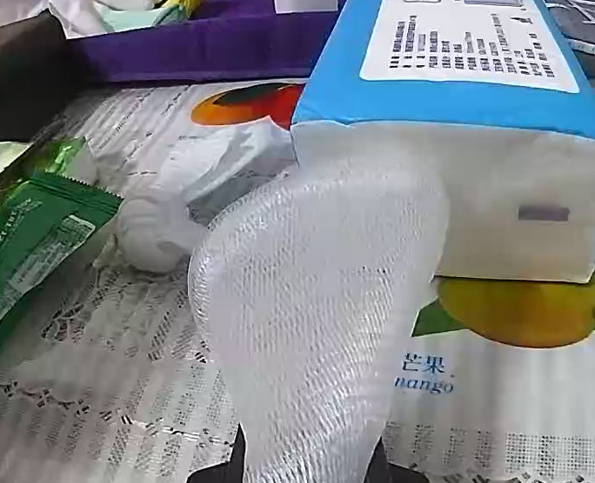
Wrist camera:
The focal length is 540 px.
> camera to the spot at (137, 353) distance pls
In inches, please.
6.2 in
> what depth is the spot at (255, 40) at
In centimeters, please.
28.6 cm
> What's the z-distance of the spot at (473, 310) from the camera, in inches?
6.0 in
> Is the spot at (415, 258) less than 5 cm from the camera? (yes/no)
No
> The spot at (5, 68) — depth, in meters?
0.268 m
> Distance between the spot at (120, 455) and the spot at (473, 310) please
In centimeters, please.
10.9 cm
